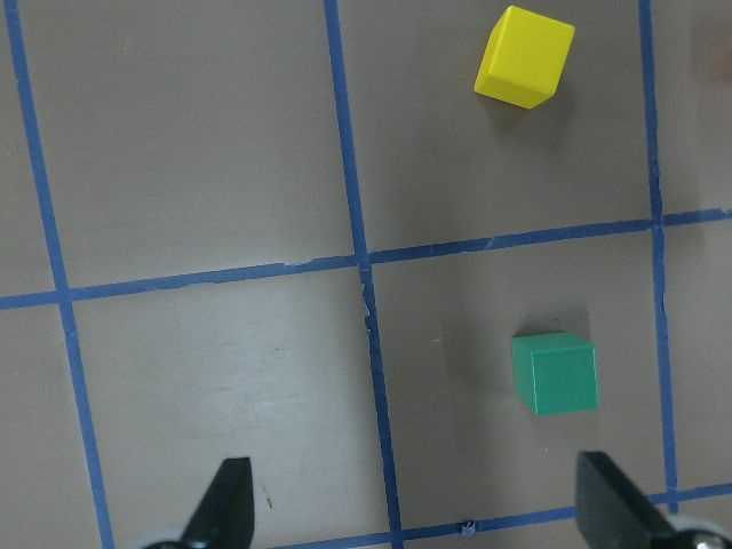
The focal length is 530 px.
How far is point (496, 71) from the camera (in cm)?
37.1
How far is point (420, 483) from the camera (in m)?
0.453
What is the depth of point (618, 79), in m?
0.424
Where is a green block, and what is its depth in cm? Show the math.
Position in the image: (555, 366)
Endpoints: (514, 377), (596, 369)
Size in pixels = √((596 - 514)² + (377 - 369)²) = 82 px
Actual size ≈ 6.4 cm
Depth = focal length · actual size / size in pixels = 530 · 6.4 / 82 = 41.4 cm
